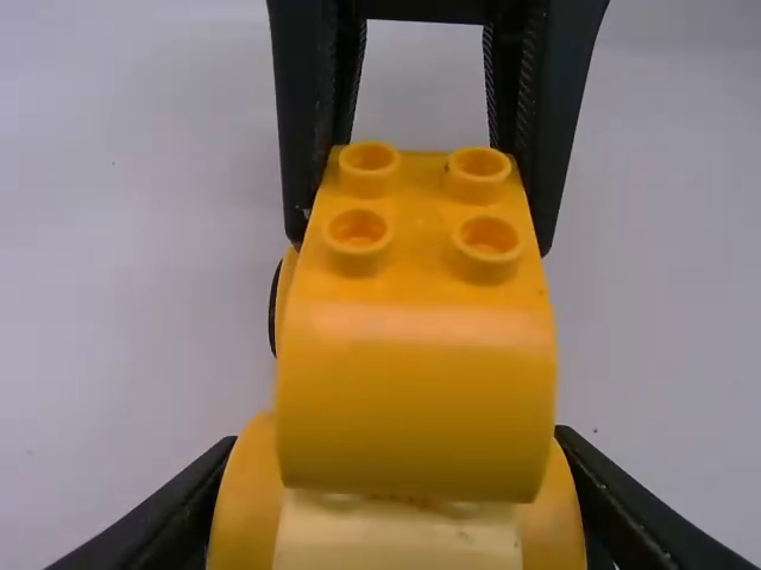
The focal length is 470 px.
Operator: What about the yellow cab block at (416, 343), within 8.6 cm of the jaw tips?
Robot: yep
